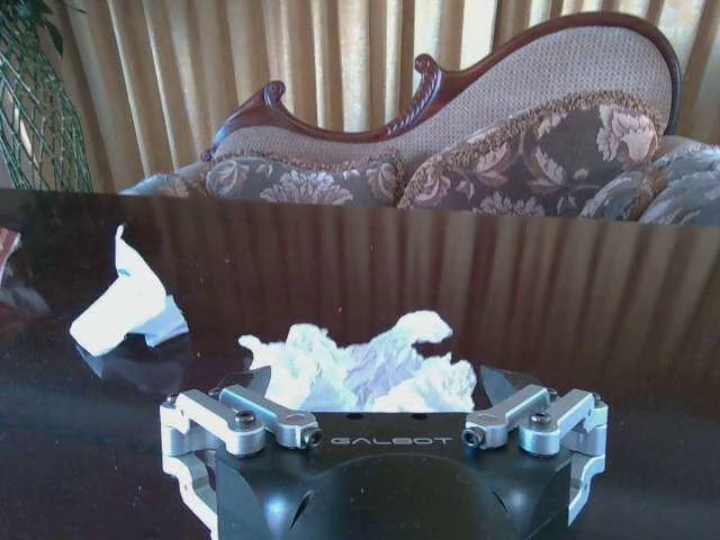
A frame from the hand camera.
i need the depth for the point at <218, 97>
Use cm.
The depth is 229.6 cm.
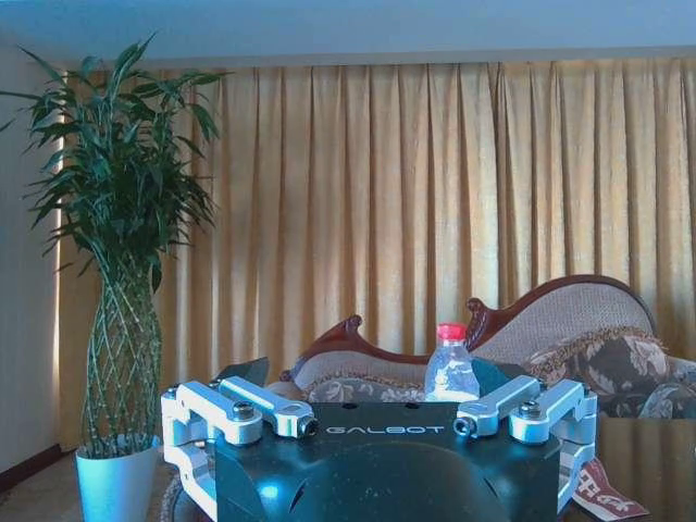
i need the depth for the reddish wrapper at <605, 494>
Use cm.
The depth is 51.2 cm.
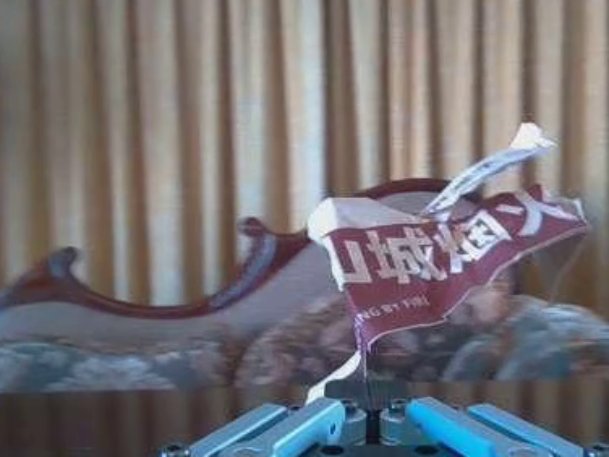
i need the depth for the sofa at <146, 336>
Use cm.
The depth is 183.1 cm.
